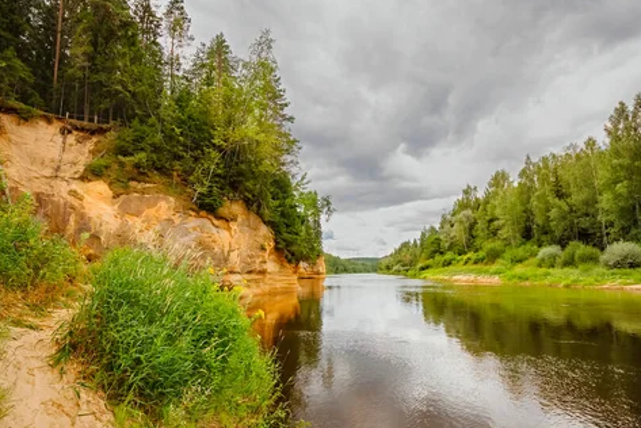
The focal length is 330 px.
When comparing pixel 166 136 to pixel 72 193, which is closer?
pixel 72 193

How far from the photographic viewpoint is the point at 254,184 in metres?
27.1

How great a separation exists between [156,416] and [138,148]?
60.0 ft

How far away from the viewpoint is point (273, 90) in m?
26.5

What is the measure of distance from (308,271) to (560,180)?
47472mm

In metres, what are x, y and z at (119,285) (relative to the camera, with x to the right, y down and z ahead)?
(-2.87, 1.02, 4.60)

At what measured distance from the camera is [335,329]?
15.8m

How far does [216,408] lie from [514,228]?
6715 cm

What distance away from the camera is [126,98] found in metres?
21.7

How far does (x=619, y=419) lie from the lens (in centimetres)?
674

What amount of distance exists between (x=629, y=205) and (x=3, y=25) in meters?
63.4

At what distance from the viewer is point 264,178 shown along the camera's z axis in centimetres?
2928

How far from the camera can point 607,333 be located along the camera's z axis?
1383 centimetres

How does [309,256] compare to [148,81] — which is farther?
[309,256]

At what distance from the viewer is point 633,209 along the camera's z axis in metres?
41.5

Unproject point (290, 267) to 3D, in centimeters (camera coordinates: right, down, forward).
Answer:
(-356, 630, 3793)

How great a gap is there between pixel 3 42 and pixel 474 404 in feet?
112

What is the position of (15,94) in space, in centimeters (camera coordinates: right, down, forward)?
(-2076, -812, 2213)

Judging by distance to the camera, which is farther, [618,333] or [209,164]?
[209,164]

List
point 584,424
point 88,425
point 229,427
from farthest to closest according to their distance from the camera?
point 584,424 → point 229,427 → point 88,425

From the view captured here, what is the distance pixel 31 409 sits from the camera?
3069 mm

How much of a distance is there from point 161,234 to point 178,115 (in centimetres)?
904

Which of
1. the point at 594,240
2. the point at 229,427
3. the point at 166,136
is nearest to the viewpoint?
the point at 229,427
